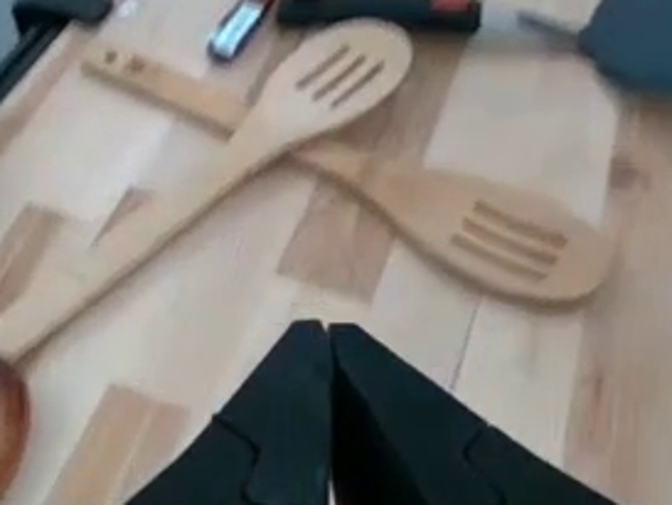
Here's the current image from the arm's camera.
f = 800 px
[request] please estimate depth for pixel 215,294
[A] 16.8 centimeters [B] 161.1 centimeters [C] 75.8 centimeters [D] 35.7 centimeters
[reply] D
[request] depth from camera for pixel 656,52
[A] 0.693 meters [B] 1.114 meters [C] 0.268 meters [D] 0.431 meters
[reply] D
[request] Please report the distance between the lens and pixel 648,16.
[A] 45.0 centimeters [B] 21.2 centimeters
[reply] A
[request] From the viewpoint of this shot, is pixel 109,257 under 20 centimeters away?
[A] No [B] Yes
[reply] A
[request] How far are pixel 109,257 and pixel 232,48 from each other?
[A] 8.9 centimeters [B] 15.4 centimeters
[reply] B
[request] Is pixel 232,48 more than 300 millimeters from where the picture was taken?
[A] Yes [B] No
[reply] A
